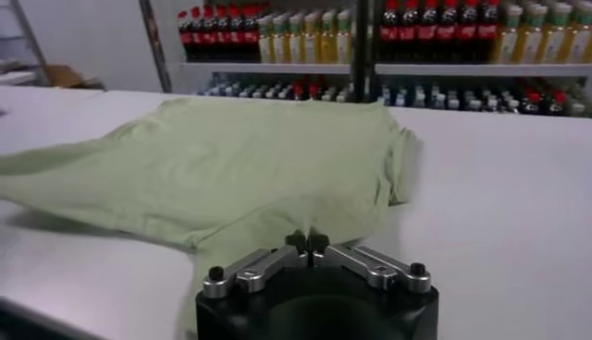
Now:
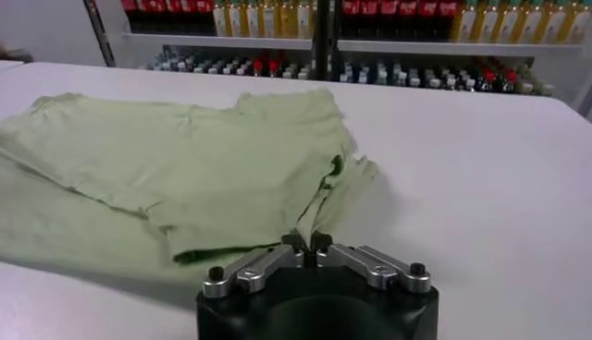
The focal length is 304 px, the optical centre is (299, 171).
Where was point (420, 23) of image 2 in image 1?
[458, 46]
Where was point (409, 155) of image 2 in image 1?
[438, 174]
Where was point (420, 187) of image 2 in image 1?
[447, 202]
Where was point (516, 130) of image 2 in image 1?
[551, 151]
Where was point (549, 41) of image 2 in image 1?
out of view
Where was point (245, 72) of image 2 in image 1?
[286, 95]
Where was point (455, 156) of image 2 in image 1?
[484, 175]
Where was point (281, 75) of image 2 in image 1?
[320, 98]
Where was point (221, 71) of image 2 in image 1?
[264, 95]
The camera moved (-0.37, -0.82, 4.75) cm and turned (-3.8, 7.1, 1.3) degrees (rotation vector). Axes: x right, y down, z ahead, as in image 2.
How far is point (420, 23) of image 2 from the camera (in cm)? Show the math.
Same point in image 1: (458, 46)
Lens distortion: small
With the camera's turn undone = (458, 46) rotated by (3.8, -7.1, -1.3) degrees = (414, 26)
Parallax in x = 414 - 420 = -6 px, too small to triangulate
Estimated depth ~ 117.4 cm
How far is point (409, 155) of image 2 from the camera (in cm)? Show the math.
Same point in image 1: (438, 174)
Lens distortion: small
With the camera's turn undone = (438, 174) rotated by (3.8, -7.1, -1.3) degrees = (395, 152)
Parallax in x = 395 - 409 = -14 px
Pixels from centre = 395 - 299 = 96 px
Depth = (focal length * move right - pixels from centre * move ahead) / parallax = (304 * (-0.37) - 96 * 4.75) / (-14) = (-112.48 - 456) / (-14) = -568.48 / (-14) = 40.6 cm
